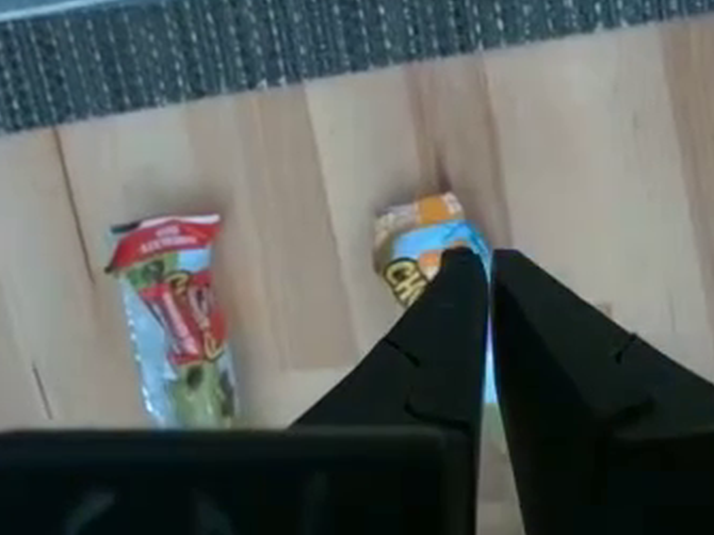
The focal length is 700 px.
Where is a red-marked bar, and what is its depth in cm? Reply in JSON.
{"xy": [171, 339], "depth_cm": 22.1}
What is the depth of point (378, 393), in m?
0.063
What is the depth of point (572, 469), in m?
0.068
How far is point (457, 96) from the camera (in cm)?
22.0
